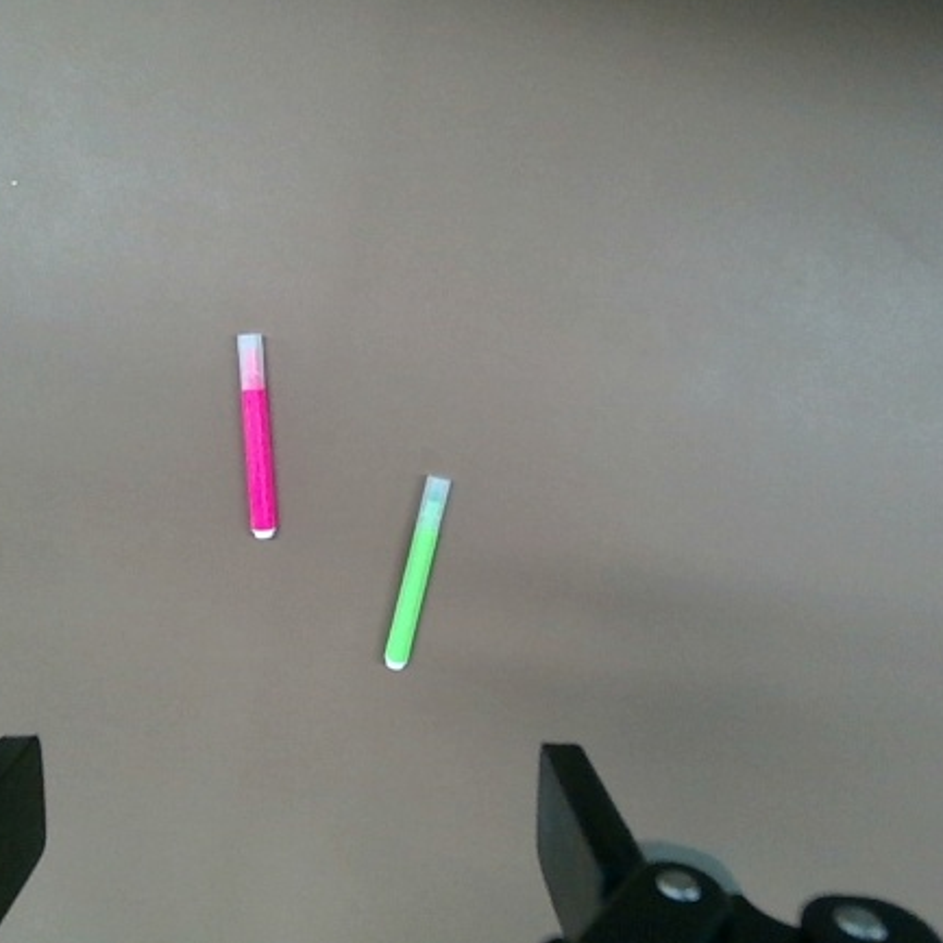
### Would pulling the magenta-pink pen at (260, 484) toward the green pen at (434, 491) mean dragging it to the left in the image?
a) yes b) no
b

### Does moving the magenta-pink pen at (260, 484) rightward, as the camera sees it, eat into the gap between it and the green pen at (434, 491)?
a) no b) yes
b

